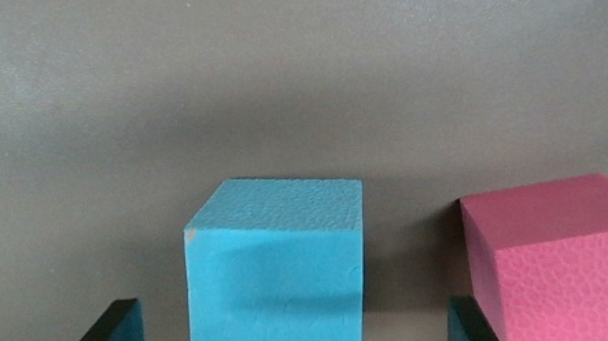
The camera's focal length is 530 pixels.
Q: Between the claim that the pink block at (579, 262) is further left than the light blue block at (271, 244) and the claim that the light blue block at (271, 244) is further left than the pink block at (579, 262), which is correct, the second claim or the first claim?
1: the second claim
2: the first claim
A: 1
Q: Exchanging the pink block at (579, 262) with the light blue block at (271, 244), does the light blue block at (271, 244) travel toward the image's left or right side?
1: right
2: left
A: 1
